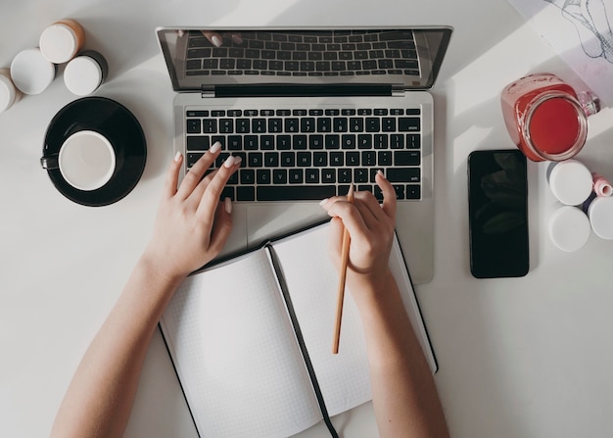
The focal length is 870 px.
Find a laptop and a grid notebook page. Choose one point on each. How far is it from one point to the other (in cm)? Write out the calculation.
Laptop: pixel (311, 121), depth ≈ 100.2 cm
Grid notebook page: pixel (320, 319), depth ≈ 100.8 cm
Offset across the image ≈ 23.0 cm
Depth offset = 100.8 − 100.2 = 0.6 cm
Distance = √(offset across the image² + depth offset²) = √(23.0² + 0.6²) = 23.0 cm
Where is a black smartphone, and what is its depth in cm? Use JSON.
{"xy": [497, 214], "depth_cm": 101.8}
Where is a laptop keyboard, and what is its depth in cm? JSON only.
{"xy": [310, 151], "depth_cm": 100.4}
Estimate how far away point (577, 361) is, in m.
1.031
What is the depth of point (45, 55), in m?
0.968
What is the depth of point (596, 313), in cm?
103.1
